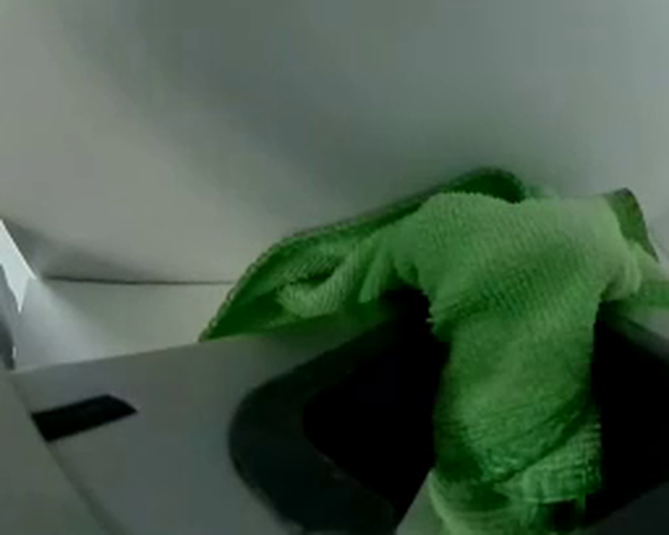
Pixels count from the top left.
**So is the green cloth seen at (469, 254) further from the camera than 40 mm, would you say? Yes or no?**
yes

**Is the separation between the surface at (341, 69) and the camera under 200 mm? Yes or no?**
yes

**What's the depth of the surface at (644, 24) in this frame? A rough figure will do.**
Around 59 mm.

**Where along the depth axis is the surface at (314, 105), counting from the camera? A rough figure will do.**
It's roughly 87 mm from the lens.

